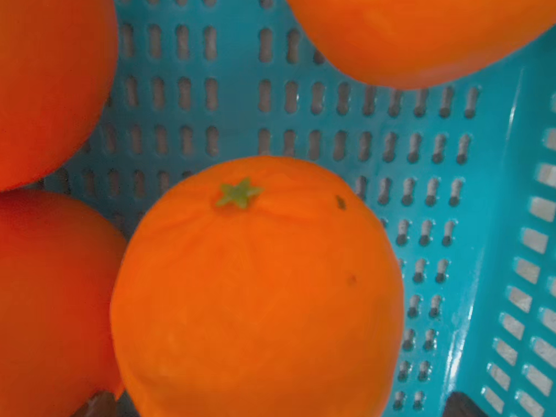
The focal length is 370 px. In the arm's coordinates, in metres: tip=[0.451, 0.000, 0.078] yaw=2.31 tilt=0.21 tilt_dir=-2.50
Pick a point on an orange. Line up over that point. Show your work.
Orange: pixel (254, 315)
Where the gripper would land: (282, 401)
Offset right in the picture: about -0.006 m
Offset up in the picture: about 0.030 m
Picture right, in the arm's axes = (cos(yaw), sin(yaw)) = (cos(2.31), sin(2.31)) = (-0.674, 0.739)
Picture up, in the arm's axes = (-sin(yaw), cos(yaw)) = (-0.739, -0.674)
Move = offset right * picture right + offset up * picture up = -0.006 * (-0.674, 0.739) + 0.030 * (-0.739, -0.674) = (-0.018, -0.025) m
Target = tip + move = (0.451, 0.000) + (-0.018, -0.025) = (0.433, -0.025) m
Length of the move = sqrt((-0.018)^2 + (-0.025)^2) = 0.031 m
Already lined up (within 0.02 m)? 0.031 >= 0.02, so no
